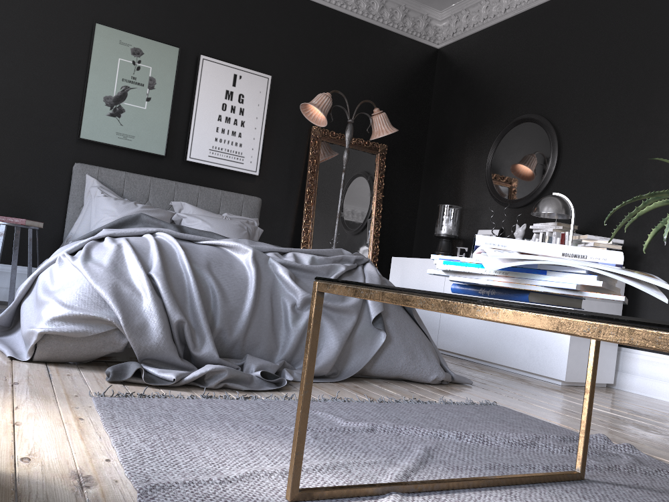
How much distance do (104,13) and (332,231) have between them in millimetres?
3051

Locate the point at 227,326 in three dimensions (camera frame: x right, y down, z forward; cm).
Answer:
(-56, 40, 307)

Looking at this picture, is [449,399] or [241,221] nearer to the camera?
[449,399]

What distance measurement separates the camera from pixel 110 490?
139 cm

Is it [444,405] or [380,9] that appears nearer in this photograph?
[444,405]

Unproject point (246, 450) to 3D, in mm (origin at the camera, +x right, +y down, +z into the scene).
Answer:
(-272, 615, 1819)

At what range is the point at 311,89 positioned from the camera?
6.51m

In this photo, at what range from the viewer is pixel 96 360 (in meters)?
2.97

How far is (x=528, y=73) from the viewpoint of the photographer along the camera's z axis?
5.94 metres

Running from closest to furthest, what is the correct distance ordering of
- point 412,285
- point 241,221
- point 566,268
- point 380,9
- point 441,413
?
point 566,268
point 441,413
point 241,221
point 412,285
point 380,9

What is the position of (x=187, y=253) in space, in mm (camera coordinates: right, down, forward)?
(-802, 13, 3238)

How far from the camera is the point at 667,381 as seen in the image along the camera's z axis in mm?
4279

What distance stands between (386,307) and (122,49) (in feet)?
12.0

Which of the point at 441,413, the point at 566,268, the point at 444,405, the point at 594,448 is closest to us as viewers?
the point at 566,268

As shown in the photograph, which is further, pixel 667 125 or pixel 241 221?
pixel 241 221

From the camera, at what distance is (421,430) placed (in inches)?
90.2

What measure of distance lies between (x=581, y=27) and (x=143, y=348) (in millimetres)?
4828

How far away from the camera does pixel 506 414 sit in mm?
2939

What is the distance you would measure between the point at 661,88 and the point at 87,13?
4.92 metres

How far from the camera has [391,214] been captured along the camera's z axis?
7.05m

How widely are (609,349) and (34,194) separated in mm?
4955

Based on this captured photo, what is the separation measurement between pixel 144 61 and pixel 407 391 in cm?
410

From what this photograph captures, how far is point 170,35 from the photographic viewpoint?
5.77 m
